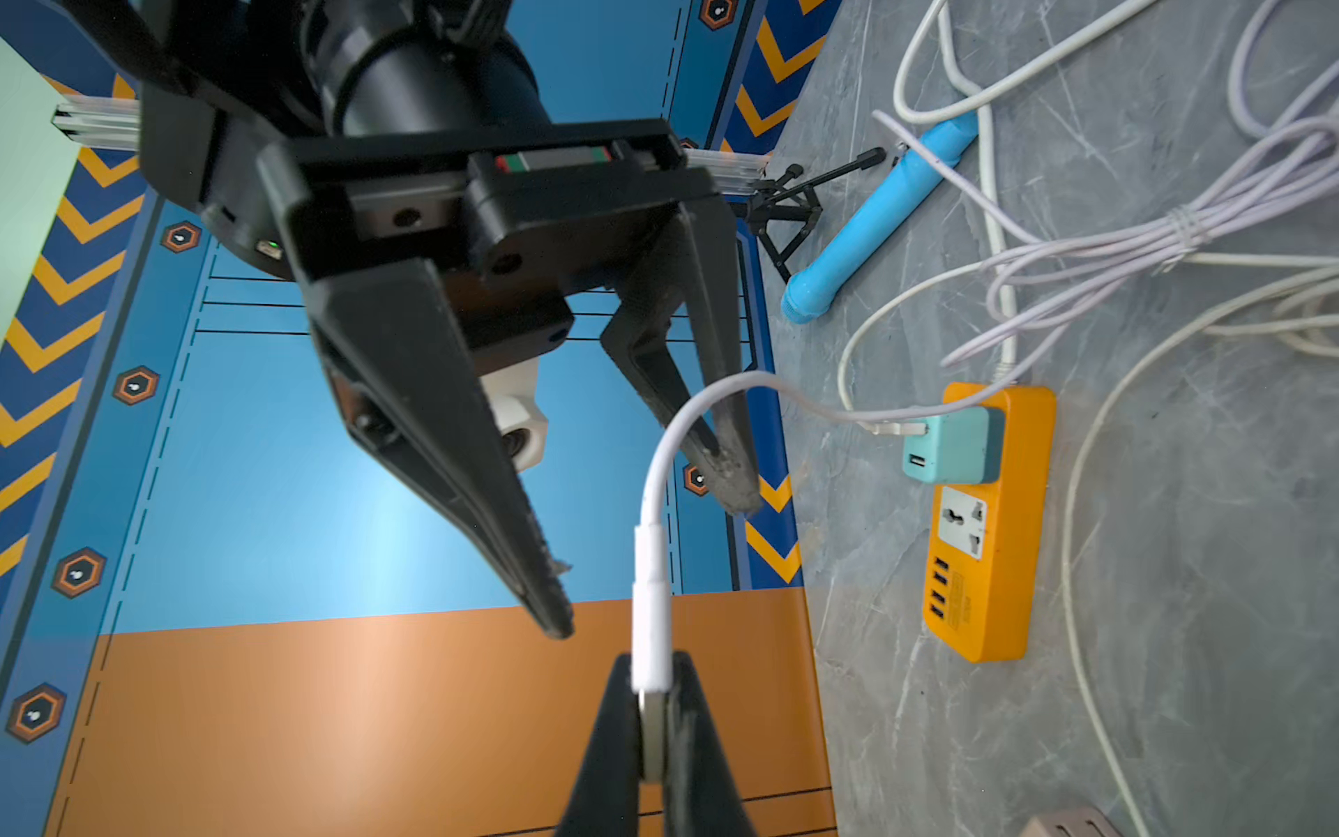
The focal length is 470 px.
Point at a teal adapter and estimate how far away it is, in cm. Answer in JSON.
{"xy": [955, 446], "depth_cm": 25.8}
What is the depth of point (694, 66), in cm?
61.4
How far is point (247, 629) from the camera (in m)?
0.493
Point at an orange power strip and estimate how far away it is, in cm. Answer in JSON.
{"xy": [986, 551], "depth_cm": 27.6}
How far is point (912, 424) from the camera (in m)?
0.261
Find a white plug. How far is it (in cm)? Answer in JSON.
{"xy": [649, 616], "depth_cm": 8.4}
